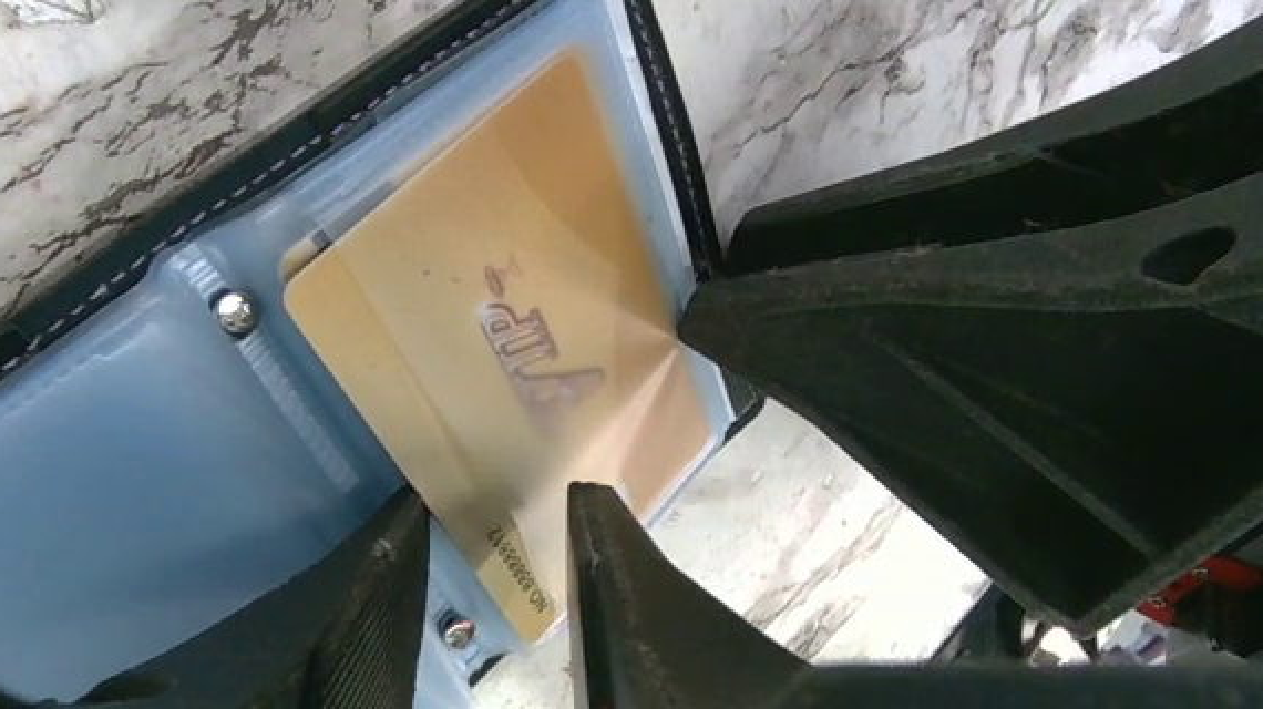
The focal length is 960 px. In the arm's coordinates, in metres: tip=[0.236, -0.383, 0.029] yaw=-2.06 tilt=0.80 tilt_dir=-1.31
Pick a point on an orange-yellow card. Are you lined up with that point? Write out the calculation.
Orange-yellow card: at (479, 311)
Where the gripper would land if lowered straight down: (483, 493)
Error right in the picture: about 0.001 m
Error up in the picture: about 0.030 m
Picture right, in the arm's axes = (cos(yaw), sin(yaw)) = (cos(-2.06), sin(-2.06)) = (-0.470, -0.883)
Picture up, in the arm's axes = (-sin(yaw), cos(yaw)) = (0.883, -0.470)
Move = error right * picture right + error up * picture up = 0.001 * (-0.470, -0.883) + 0.030 * (0.883, -0.470) = (0.026, -0.015) m
New position = tip + move = (0.236, -0.383) + (0.026, -0.015) = (0.262, -0.398) m
Distance to move = sqrt(0.026^2 + (-0.015)^2) = 0.030 m
Lined up (within 0.02 m)? 0.030 >= 0.02, so no
